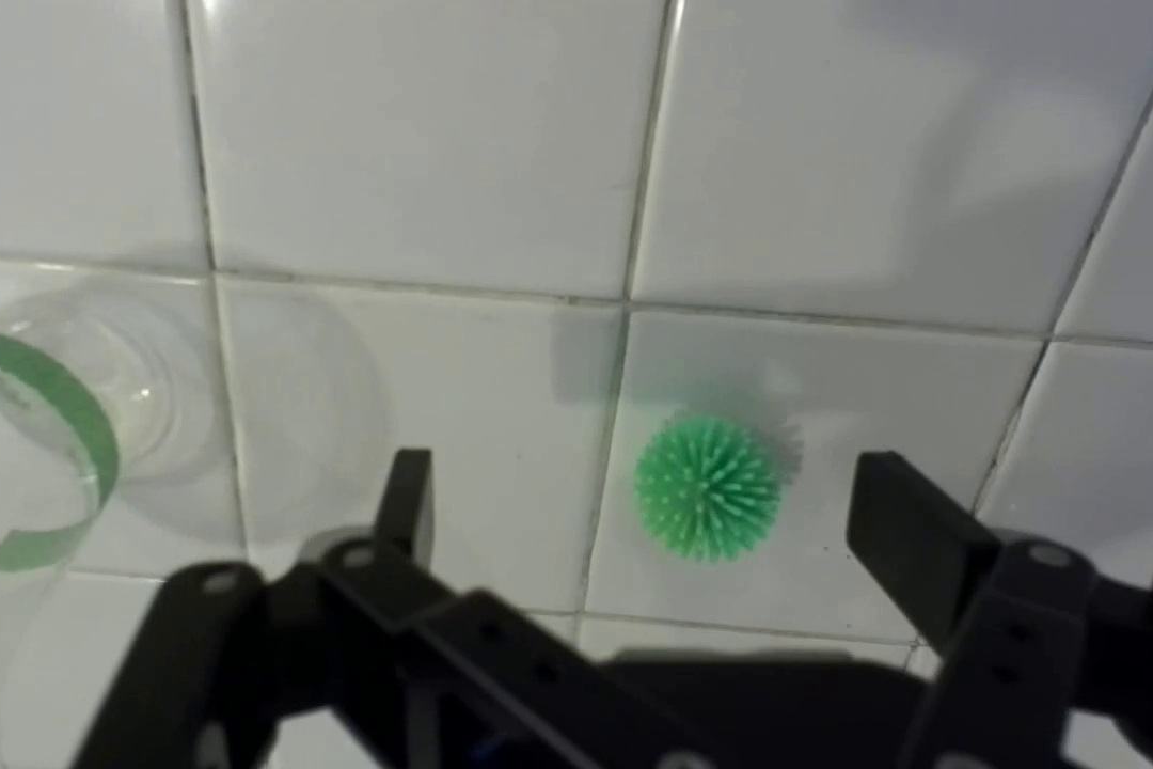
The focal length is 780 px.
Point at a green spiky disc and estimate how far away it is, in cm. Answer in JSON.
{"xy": [707, 489], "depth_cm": 21.5}
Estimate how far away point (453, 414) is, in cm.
22.9
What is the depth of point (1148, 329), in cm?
20.3
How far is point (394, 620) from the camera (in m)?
0.097
